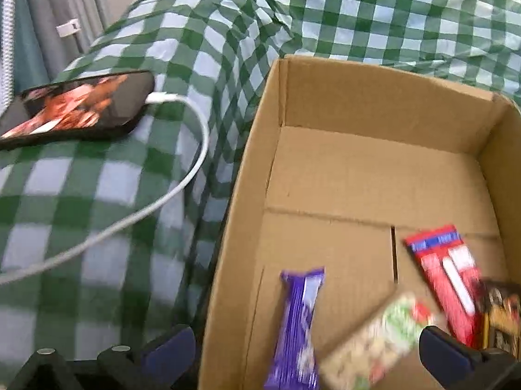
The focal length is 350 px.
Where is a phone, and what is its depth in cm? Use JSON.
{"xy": [72, 108], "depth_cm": 21.2}
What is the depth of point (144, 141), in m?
0.236
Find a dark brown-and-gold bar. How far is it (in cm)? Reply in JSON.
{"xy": [501, 312], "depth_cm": 27.4}
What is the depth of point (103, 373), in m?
0.078
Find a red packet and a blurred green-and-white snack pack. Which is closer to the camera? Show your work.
Red packet: at (447, 278), depth ≈ 30.8 cm
Blurred green-and-white snack pack: at (378, 347), depth ≈ 25.3 cm
Depths: 25.3 < 30.8
Closer to the camera: blurred green-and-white snack pack
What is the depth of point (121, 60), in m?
0.262
